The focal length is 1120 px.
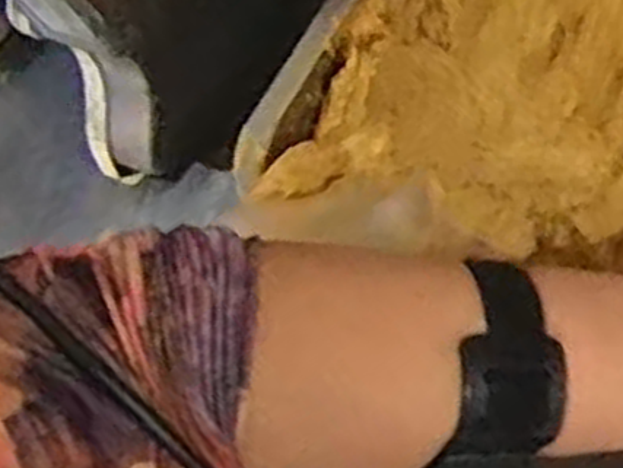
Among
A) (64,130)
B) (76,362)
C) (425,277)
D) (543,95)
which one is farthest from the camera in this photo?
(64,130)

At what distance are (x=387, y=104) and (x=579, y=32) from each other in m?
0.13

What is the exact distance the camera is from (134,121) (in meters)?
0.62

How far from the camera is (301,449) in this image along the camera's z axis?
13.62 inches

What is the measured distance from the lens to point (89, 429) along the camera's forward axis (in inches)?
12.68

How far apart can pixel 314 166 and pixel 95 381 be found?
19.1 cm

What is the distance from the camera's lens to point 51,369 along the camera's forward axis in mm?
315

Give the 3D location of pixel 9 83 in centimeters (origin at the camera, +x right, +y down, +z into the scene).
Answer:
(-19.0, -9.6, 72.9)

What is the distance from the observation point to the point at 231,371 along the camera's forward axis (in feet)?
1.07

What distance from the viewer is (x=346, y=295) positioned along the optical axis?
1.166 feet

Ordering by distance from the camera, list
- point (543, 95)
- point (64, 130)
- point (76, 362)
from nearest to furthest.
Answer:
point (76, 362) < point (543, 95) < point (64, 130)

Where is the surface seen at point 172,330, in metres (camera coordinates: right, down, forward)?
(-0.039, 0.027, 0.325)

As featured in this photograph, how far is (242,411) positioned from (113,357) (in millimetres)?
40

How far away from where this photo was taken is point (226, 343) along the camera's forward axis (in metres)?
0.33

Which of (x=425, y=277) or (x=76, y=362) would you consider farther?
(x=425, y=277)

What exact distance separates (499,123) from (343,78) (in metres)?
0.09

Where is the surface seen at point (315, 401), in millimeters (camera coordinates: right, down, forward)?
(2, 50, 341)

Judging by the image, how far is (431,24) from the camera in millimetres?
575

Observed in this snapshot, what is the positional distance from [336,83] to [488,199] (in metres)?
0.09

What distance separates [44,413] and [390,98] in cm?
27.5

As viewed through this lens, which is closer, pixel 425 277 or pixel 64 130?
pixel 425 277

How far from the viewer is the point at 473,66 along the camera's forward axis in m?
0.57
